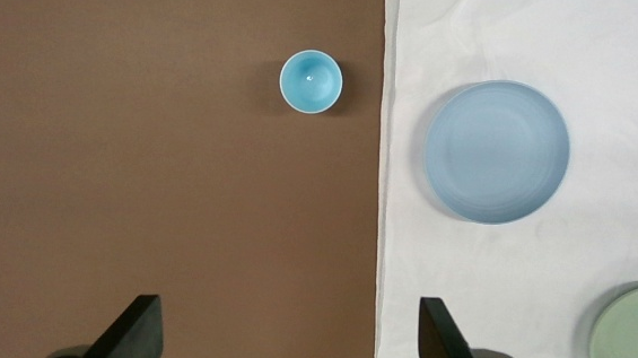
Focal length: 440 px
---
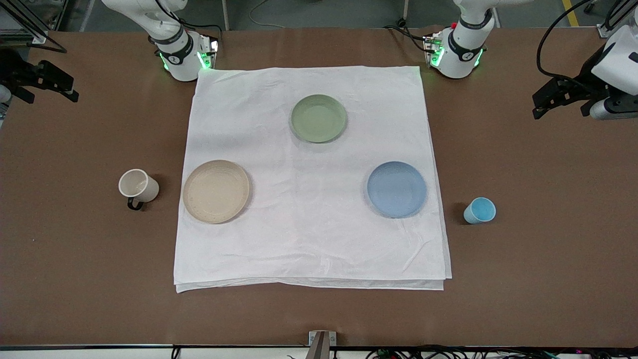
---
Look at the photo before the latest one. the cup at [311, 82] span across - 8 centimeters.
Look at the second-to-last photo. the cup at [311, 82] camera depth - 59 centimeters.
